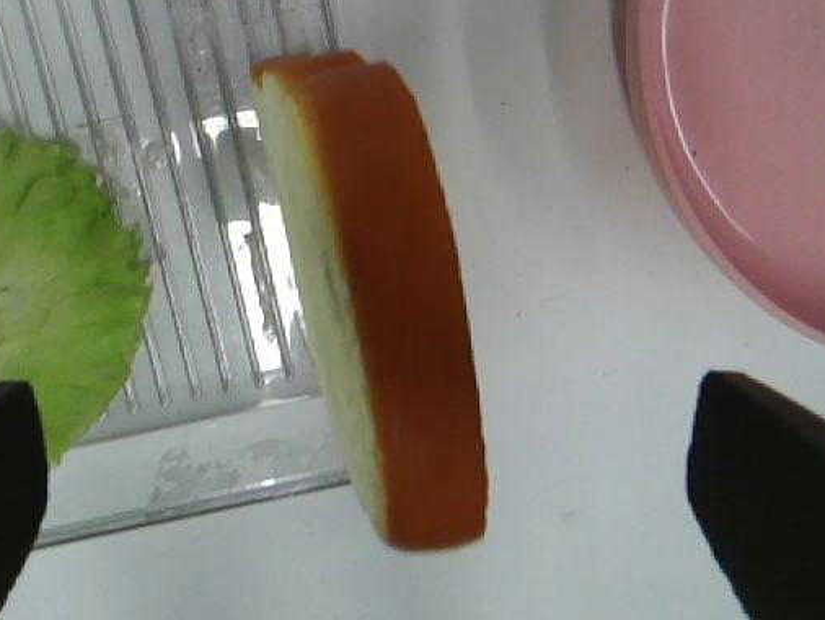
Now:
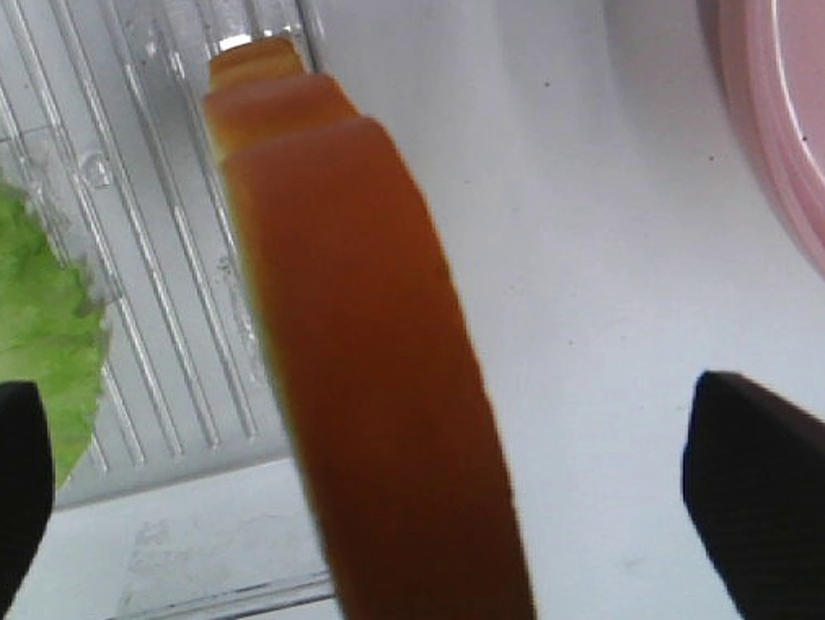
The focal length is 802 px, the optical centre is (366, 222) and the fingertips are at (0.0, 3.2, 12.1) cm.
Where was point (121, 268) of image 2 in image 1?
[166, 234]
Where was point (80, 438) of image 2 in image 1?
[118, 376]
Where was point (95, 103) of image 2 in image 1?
[159, 101]
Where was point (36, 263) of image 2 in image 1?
[101, 224]
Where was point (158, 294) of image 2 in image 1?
[194, 257]
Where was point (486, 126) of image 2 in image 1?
[458, 136]
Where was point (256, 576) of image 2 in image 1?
[263, 476]
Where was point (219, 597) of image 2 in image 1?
[233, 490]
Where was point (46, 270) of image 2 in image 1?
[108, 230]
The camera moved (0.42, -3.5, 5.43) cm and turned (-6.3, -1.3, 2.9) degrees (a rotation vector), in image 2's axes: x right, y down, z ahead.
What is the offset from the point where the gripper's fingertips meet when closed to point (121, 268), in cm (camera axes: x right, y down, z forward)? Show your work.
Same point in image 1: (166, 234)
Lens distortion: small
Without the rotation = (166, 234) rotated by (6.3, 1.3, -2.9) degrees = (183, 155)
Parallax in y = 155 − 268 = -113 px
Pixels from centre = 155 − 222 = -67 px
Depth = (focal length × move down − pixels from centre × move ahead) ÷ parallax = (802 × (-3.5) − (-67) × 5.43) ÷ (-113) = (-2807 − (-363.81)) ÷ (-113) = -2443.19 ÷ (-113) = 21.6 cm
Right of the camera = (x − centre x) × depth ÷ focal length = (121 − 366) × 21.6 ÷ 802 = -6.6 cm
Down from the camera = (y − centre y) × depth ÷ focal length = (268 − 222) × 21.6 ÷ 802 = 1.2 cm
Offset = (right, down, depth) − fingertips = (-6.6, 1.2, 21.6) − (0.0, 3.2, 12.1) = (-6.6, -2.0, 9.5) cm
Between the fingers? no
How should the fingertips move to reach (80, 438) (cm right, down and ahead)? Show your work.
Same point in image 1: (118, 376)
Lens distortion: small
Without the rotation = (118, 376) rotated by (6.3, 1.3, -2.9) degrees = (147, 297)
Parallax in y = 297 − 438 = -141 px
Pixels from centre = 297 − 222 = 75 px
Depth = (focal length × move down − pixels from centre × move ahead) ÷ parallax = (802 × (-3.5) − 75 × 5.43) ÷ (-141) = (-2807 − 407.25) ÷ (-141) = -3214.25 ÷ (-141) = 22.8 cm
Right of the camera = (x − centre x) × depth ÷ focal length = (80 − 366) × 22.8 ÷ 802 = -8.1 cm
Down from the camera = (y − centre y) × depth ÷ focal length = (438 − 222) × 22.8 ÷ 802 = 6.1 cm
Offset = (right, down, depth) − fingertips = (-8.1, 6.1, 22.8) − (0.0, 3.2, 12.1) = (-8.1, 2.9, 10.7) cm
Between the fingers? no
